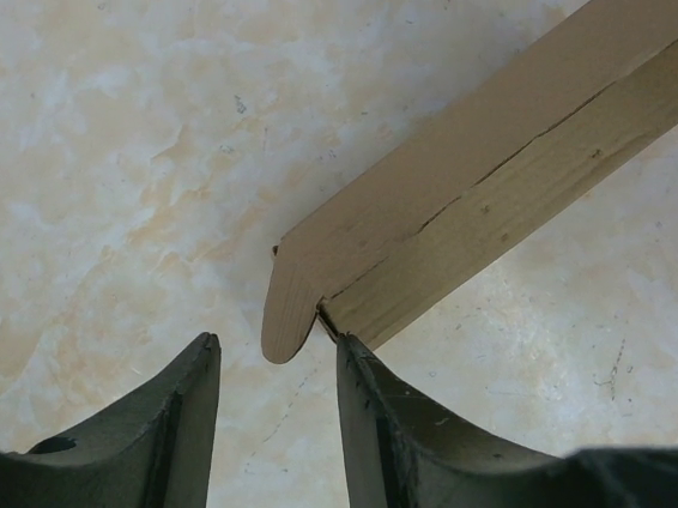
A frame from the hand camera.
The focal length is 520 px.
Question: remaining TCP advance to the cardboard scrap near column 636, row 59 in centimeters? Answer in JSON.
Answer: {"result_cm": 8.1}

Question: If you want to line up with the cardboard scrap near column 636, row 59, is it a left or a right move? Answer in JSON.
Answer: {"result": "right"}

